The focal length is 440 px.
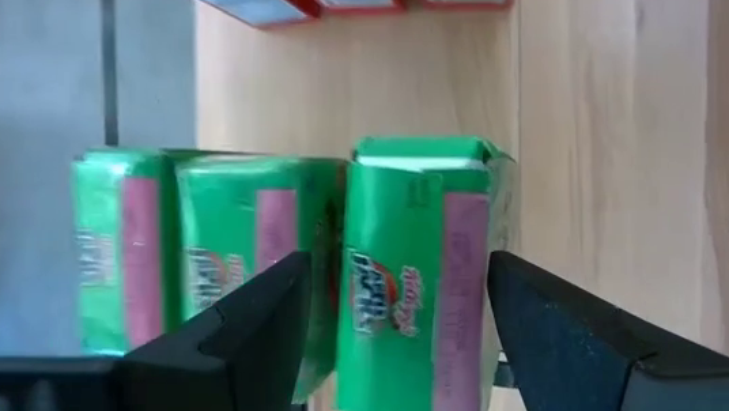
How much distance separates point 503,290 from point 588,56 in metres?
0.30

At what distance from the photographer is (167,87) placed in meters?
1.55

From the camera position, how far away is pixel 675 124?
308 millimetres

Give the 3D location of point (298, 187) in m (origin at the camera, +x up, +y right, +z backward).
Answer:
(0.005, -0.018, -0.121)

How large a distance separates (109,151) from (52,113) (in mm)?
2070

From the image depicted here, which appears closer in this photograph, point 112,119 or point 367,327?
point 367,327

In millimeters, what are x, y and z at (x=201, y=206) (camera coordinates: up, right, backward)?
(0, -47, -128)

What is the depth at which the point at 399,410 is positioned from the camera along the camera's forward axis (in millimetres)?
109

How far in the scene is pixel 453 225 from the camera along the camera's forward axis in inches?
3.89

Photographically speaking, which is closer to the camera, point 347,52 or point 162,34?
point 347,52

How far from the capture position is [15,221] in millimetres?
1926

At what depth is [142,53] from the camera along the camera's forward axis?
1590 millimetres

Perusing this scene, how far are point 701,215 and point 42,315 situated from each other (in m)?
2.32

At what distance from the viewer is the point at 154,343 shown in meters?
0.06

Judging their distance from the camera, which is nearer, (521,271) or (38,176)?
(521,271)

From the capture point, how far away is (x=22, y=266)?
6.318ft

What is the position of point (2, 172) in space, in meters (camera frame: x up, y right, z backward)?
(0.148, -1.608, -1.936)

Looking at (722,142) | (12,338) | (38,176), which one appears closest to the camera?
(722,142)

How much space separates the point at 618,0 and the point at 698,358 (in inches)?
13.32

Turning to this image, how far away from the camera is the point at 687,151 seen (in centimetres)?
30.6

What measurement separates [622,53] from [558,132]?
0.07 metres

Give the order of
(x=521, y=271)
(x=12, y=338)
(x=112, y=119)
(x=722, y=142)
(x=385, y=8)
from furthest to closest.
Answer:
(x=12, y=338), (x=112, y=119), (x=722, y=142), (x=385, y=8), (x=521, y=271)

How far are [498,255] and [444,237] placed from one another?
0.01 meters
